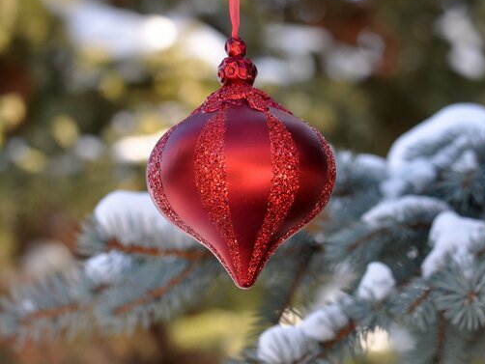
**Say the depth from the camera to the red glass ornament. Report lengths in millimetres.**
Close to 514 mm.

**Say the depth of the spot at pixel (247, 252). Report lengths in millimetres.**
Close to 535 mm.

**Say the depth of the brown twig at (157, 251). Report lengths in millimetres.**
Close to 656 mm.

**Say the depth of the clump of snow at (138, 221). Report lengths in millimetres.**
Close to 656 mm.

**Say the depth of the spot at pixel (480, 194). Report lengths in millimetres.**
Close to 660 mm.

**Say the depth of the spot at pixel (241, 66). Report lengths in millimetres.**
Close to 550 mm.

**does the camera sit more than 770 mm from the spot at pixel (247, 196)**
No.

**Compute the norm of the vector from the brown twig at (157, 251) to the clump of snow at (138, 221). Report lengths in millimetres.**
Close to 22 mm.

